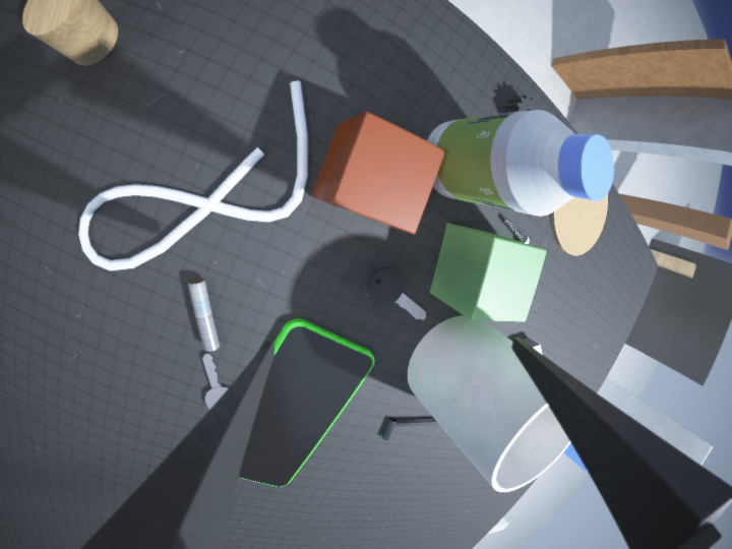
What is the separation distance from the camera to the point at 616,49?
920 millimetres

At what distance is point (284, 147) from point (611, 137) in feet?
5.140

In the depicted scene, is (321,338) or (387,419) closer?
(321,338)

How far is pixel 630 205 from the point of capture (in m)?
1.414

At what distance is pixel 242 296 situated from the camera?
7.80 inches

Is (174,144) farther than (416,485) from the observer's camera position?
No

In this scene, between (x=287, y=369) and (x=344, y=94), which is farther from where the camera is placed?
(x=287, y=369)

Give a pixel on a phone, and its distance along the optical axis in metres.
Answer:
(301, 400), 0.225 metres

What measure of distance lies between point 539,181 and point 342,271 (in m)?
0.129

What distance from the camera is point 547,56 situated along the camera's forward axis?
1.240m

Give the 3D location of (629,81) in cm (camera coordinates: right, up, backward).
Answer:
(114.4, 83.6, -99.8)

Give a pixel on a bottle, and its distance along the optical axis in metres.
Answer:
(521, 162), 0.139 metres

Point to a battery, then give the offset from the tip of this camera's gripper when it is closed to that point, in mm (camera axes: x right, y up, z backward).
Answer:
(203, 314), offset (-108, 7, -41)

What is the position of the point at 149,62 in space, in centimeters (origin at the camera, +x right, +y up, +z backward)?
(-12.1, 11.8, -13.8)

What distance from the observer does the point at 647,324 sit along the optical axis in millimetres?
1872

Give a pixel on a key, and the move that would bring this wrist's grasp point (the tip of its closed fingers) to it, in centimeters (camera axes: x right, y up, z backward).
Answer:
(391, 292), offset (0.3, 1.9, -8.8)

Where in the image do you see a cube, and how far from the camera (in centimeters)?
[379, 171], 15.7 centimeters

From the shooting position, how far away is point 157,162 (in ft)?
0.518

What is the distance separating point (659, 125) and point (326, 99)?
151.2 cm

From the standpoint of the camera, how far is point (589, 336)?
13.98 inches

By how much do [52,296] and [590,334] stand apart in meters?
0.522

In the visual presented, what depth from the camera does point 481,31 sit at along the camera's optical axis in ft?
0.649
